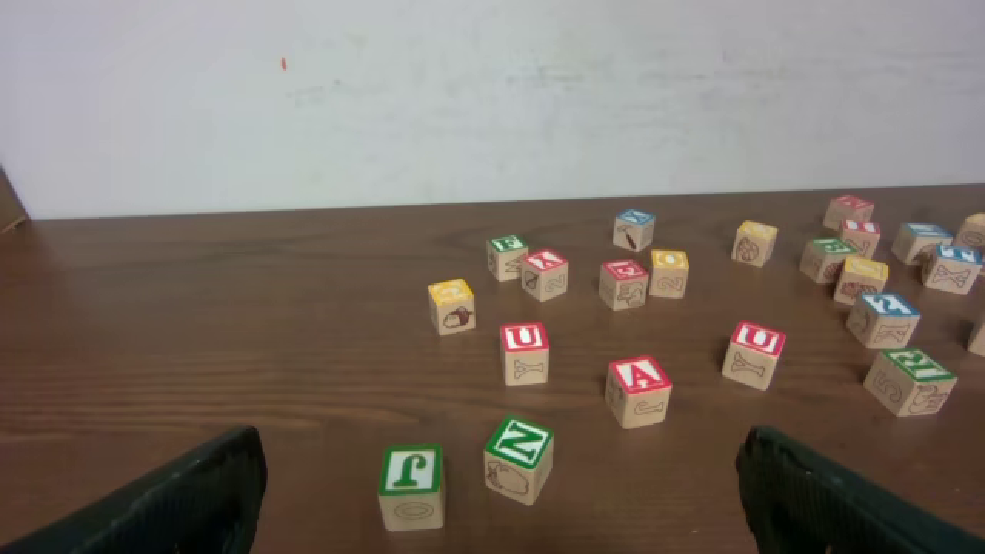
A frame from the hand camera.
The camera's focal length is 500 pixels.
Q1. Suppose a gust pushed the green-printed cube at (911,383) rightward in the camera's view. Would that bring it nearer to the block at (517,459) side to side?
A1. no

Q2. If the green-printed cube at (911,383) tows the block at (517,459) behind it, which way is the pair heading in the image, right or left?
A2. right

